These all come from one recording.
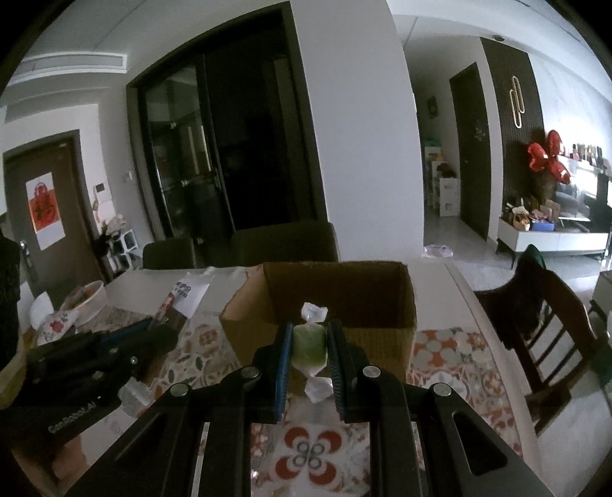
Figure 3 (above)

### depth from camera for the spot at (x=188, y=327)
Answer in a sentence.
Its depth is about 0.502 m.

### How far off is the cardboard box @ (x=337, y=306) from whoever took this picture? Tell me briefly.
Roughly 0.384 m from the viewpoint.

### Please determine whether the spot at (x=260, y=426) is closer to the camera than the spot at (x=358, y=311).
Yes.

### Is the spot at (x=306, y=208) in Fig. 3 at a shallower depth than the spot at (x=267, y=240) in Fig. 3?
No.

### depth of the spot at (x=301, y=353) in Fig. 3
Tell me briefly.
About 0.111 m from the camera.

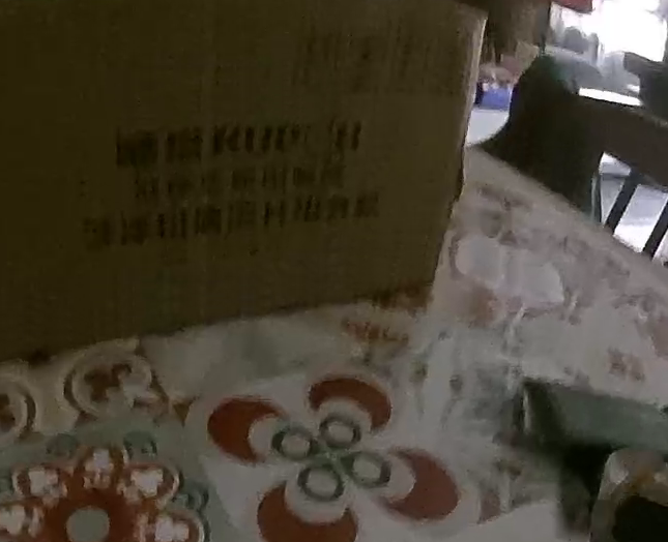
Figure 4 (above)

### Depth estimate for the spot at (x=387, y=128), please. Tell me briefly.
Estimated at 0.274 m.

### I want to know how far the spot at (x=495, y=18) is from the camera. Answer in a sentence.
It's roughly 2.624 m from the lens.

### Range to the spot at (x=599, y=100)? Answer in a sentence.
It's about 0.666 m away.

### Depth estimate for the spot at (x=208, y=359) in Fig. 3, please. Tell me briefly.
Depth: 0.403 m.

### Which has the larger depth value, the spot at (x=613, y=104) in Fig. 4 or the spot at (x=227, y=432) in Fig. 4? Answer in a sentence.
I'd go with the spot at (x=613, y=104) in Fig. 4.

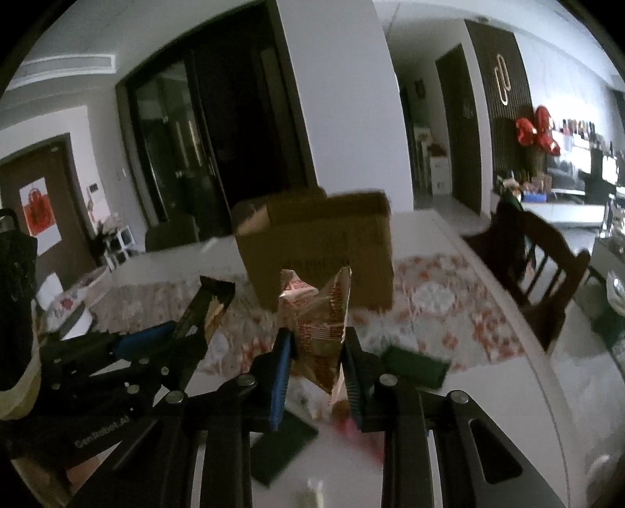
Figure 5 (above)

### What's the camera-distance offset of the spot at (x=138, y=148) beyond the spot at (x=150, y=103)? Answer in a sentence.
I'd say 0.191 m.

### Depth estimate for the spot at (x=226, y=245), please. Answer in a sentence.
The spot at (x=226, y=245) sits about 0.774 m away.

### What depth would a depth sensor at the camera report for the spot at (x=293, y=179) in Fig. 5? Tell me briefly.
1.579 m, roughly.

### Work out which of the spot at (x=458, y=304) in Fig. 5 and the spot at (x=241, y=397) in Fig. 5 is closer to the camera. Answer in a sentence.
Pretty sure it's the spot at (x=241, y=397) in Fig. 5.

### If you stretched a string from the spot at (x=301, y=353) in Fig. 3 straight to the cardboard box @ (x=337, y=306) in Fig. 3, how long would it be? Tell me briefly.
Around 0.279 m.

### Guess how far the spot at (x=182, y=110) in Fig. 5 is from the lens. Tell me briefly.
1.324 m from the camera.

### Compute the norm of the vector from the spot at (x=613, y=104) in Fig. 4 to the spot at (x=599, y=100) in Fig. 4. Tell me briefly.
About 0.021 m apart.

